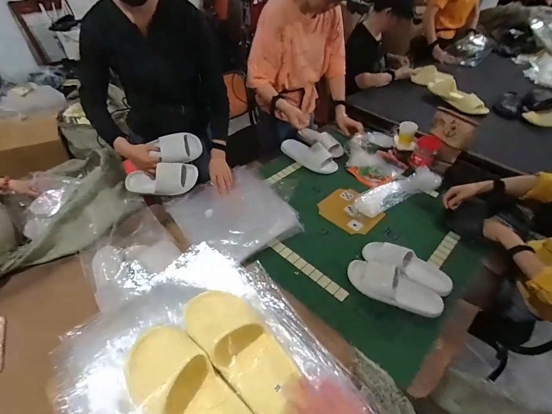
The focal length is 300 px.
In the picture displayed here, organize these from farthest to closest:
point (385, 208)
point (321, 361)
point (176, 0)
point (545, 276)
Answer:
point (385, 208), point (176, 0), point (545, 276), point (321, 361)

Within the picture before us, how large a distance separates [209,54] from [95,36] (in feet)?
1.222

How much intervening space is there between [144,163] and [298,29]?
32.43 inches

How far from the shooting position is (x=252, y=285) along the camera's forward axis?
1.970ft

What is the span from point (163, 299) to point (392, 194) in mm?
1010

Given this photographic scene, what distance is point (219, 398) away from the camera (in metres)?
0.443

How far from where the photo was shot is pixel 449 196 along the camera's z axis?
120.2 cm

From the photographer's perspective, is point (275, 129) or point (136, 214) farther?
point (275, 129)

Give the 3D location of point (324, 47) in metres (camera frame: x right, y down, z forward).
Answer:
(0.230, -0.754, 1.412)

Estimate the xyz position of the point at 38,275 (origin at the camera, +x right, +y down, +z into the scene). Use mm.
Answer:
(-815, 235, 1024)

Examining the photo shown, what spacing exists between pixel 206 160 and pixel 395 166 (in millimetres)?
880

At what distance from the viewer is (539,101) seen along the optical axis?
158.8 cm

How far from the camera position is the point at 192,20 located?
101.8 centimetres

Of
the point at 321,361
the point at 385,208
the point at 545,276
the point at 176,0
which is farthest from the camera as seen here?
the point at 385,208

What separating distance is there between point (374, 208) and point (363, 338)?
1.653 ft

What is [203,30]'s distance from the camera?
1042mm

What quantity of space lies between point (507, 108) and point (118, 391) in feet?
8.198

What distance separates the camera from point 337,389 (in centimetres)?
38.5

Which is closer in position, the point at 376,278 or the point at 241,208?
the point at 376,278

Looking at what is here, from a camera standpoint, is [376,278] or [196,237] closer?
[376,278]

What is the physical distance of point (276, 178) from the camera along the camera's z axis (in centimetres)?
133.0

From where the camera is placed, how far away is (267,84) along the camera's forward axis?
4.267 ft

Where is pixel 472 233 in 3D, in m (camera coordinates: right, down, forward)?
(0.749, 0.100, 1.134)
